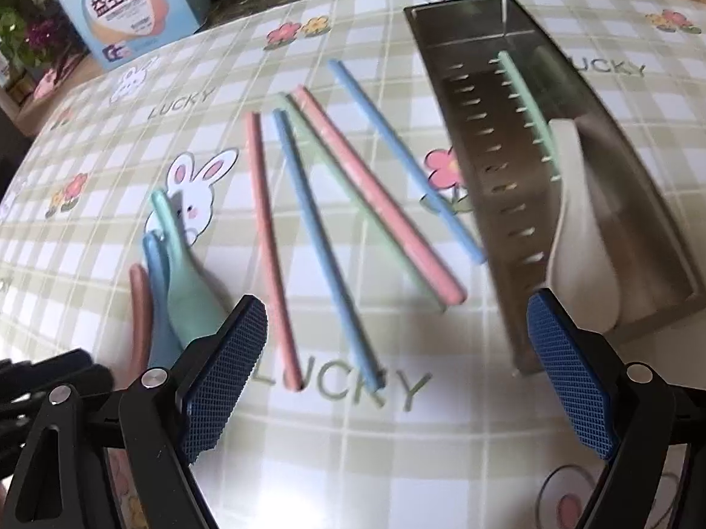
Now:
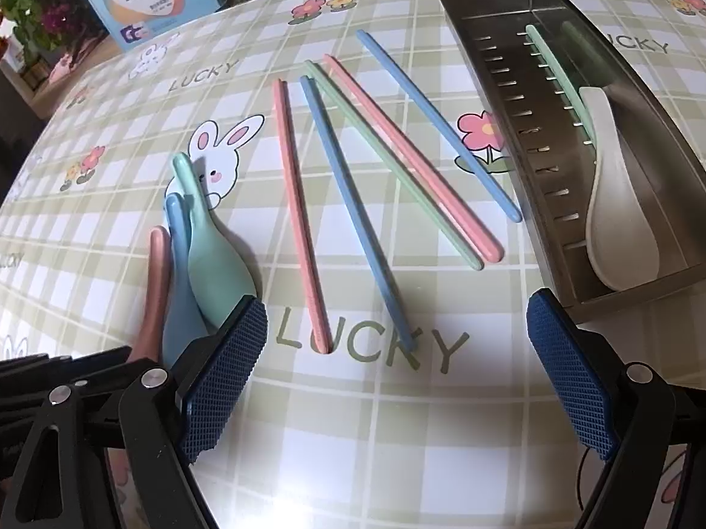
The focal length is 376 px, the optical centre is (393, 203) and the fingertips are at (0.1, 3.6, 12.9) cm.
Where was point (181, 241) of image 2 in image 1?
[160, 278]
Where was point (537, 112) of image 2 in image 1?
[506, 147]
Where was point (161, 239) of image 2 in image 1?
[140, 277]
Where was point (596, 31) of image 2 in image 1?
[567, 58]
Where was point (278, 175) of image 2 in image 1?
[251, 214]
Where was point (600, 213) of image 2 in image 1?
[564, 253]
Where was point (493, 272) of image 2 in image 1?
[455, 314]
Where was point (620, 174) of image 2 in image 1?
[585, 212]
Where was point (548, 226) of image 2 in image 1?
[511, 268]
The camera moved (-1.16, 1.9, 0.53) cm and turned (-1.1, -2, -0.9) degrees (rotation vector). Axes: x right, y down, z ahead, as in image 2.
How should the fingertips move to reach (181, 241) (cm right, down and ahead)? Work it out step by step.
Match in image 1: (160, 278)
Lens distortion: too large to triangulate
Depth ≈ 21.2 cm
Right of the camera ≈ -13.5 cm
Down from the camera ≈ 2.4 cm
Offset = (right, down, depth) − fingertips = (-13.5, 2.4, 21.2) − (0.1, 3.6, 12.9) = (-13.6, -1.2, 8.3) cm
If I closed now, would that point be between the fingertips? no
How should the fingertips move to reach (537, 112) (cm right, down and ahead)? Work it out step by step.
Match in image 1: (506, 147)
Lens distortion: too large to triangulate
Depth ≈ 22.3 cm
Right of the camera ≈ 9.2 cm
Down from the camera ≈ -5.8 cm
Offset = (right, down, depth) − fingertips = (9.2, -5.8, 22.3) − (0.1, 3.6, 12.9) = (9.1, -9.4, 9.4) cm
If I closed now, would that point be between the fingertips? no
